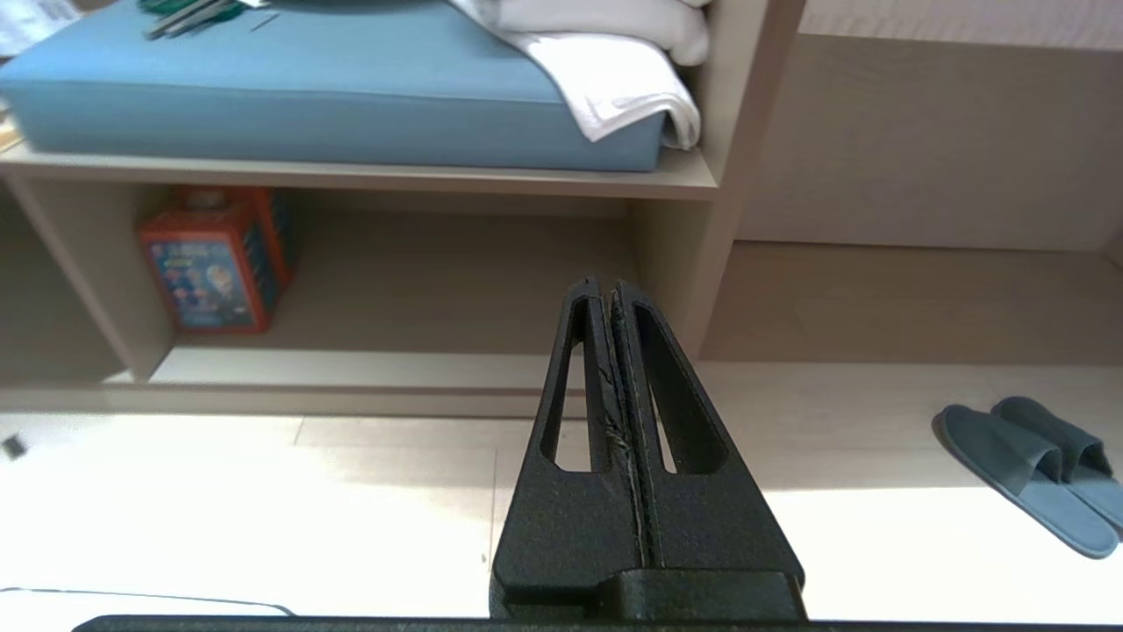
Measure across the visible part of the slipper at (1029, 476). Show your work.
Physical size ≈ 10.6 cm
Edge pixels: (1011, 501), (1054, 444)
Size in the image = sqrt((1054 - 1011)^2 + (501 - 444)^2) = 71 px
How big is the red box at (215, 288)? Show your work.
Physical size ≈ 19.4 cm
Edge pixels: (195, 212), (227, 332)
Size in the image = sqrt((227 - 195)^2 + (332 - 212)^2) = 124 px
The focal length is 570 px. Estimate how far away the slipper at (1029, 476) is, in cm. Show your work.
Depth = focal length * physical size / size in the image = 570 * 10.6 / 71 = 85.1 cm
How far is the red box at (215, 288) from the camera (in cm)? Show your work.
Depth = focal length * physical size / size in the image = 570 * 19.4 / 124 = 89.2 cm
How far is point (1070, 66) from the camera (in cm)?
109.3
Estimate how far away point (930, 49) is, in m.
1.052
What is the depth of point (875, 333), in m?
1.127
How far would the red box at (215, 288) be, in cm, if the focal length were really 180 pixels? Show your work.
Depth = focal length * physical size / size in the image = 180 * 19.4 / 124 = 28.2 cm
